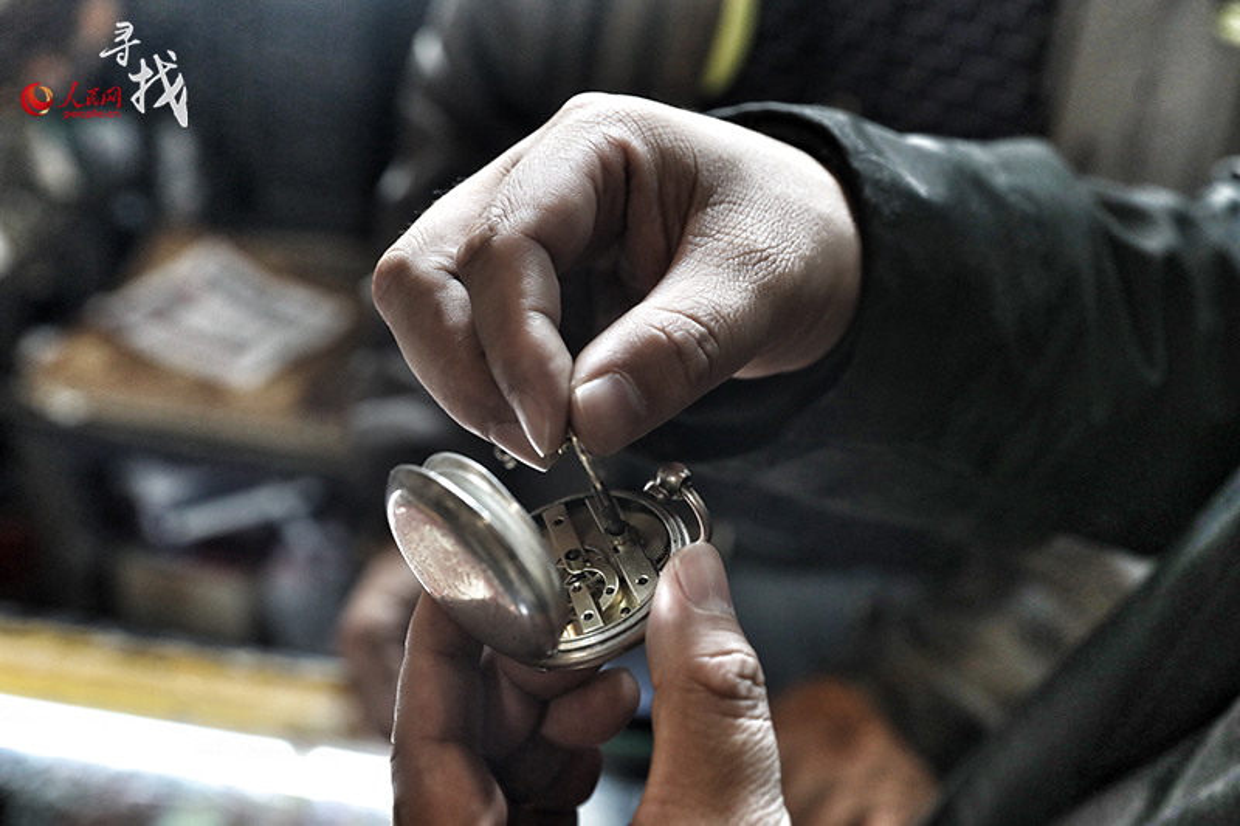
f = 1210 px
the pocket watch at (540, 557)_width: 5.3 cm
